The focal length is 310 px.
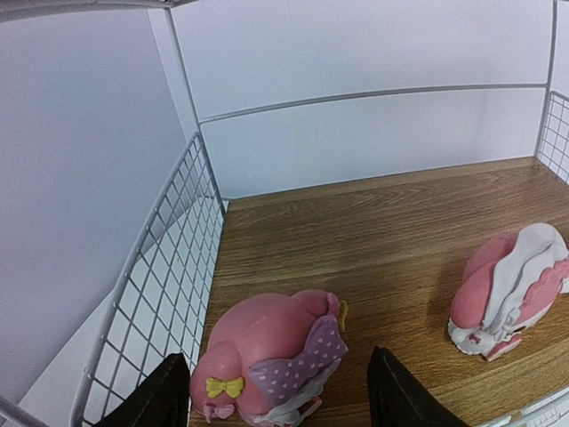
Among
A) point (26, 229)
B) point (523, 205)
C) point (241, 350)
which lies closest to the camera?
point (241, 350)

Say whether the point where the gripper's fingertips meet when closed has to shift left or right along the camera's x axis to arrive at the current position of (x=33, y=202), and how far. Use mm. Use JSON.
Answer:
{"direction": "left", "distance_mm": 392}

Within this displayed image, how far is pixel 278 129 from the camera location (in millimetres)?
576

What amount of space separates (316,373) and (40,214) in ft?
1.69

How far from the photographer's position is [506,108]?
1.204 ft

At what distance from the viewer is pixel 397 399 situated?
67mm

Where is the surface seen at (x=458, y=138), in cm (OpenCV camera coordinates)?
(29.6, -12.4, 43.4)

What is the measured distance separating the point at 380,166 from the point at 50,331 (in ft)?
2.22

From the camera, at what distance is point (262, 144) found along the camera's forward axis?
24.15 inches

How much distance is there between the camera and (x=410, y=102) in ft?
1.44

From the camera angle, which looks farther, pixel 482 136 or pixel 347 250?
pixel 482 136

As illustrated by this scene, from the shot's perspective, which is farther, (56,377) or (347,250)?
(56,377)

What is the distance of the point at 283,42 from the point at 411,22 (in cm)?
21.2

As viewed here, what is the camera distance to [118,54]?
1.575 feet

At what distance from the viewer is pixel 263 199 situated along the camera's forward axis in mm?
238

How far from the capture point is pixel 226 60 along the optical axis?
0.52 meters

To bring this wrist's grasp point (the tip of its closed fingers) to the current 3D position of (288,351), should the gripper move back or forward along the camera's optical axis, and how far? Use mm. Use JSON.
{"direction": "back", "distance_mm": 19}

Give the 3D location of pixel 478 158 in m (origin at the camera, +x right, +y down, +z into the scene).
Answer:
(0.338, -0.093, 0.435)

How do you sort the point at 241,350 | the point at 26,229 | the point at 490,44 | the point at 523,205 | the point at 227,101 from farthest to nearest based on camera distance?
the point at 227,101 → the point at 26,229 → the point at 490,44 → the point at 523,205 → the point at 241,350

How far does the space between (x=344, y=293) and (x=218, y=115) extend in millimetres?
544

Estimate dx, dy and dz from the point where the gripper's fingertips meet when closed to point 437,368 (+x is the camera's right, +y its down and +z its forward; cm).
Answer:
(7.0, 1.5, 1.5)

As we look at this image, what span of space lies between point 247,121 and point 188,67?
17.1 centimetres

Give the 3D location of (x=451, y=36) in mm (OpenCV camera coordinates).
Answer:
(252, -258, 346)

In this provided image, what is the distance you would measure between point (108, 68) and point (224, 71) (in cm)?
22.7

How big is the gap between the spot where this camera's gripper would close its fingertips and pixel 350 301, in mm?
67

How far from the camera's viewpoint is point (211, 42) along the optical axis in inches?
19.96

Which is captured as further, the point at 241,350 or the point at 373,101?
the point at 373,101
